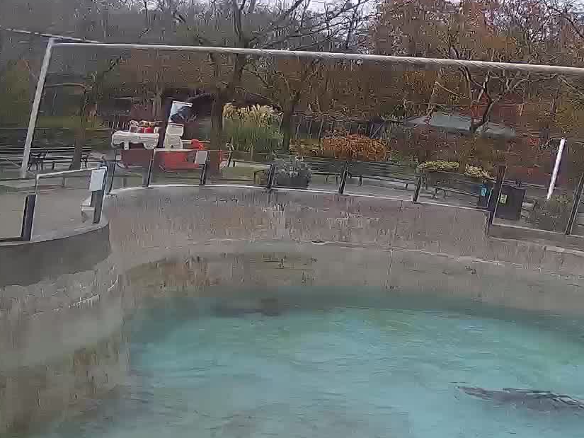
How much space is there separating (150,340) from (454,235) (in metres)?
7.04

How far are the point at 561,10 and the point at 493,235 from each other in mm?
13284

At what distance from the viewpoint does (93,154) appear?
18744mm

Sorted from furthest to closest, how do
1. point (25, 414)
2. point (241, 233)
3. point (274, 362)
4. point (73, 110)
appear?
point (73, 110), point (241, 233), point (274, 362), point (25, 414)

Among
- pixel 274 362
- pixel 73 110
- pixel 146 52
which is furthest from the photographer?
pixel 146 52

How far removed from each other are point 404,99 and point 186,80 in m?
8.14

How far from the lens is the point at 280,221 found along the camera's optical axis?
17925 millimetres

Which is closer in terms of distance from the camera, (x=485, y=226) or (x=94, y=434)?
(x=94, y=434)

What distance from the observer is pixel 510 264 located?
17.6 metres

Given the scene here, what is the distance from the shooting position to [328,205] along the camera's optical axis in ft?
60.0

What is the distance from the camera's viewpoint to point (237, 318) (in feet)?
50.0

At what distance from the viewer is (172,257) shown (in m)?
16.0

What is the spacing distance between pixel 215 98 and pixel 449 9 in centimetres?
1423

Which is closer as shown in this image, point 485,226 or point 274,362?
point 274,362

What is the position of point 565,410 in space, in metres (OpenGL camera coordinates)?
(3.64, -2.55, -12.11)

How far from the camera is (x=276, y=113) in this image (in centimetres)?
2572

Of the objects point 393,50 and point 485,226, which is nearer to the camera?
point 485,226

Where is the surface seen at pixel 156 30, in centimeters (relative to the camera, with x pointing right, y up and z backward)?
(-344, 481, -2503)

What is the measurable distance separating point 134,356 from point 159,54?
1500 centimetres

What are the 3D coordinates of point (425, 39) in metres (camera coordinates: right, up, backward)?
(4.51, 6.02, -31.65)

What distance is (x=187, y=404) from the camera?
1119 centimetres

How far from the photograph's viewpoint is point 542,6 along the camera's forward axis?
31.4 meters

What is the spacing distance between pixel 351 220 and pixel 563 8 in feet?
46.4
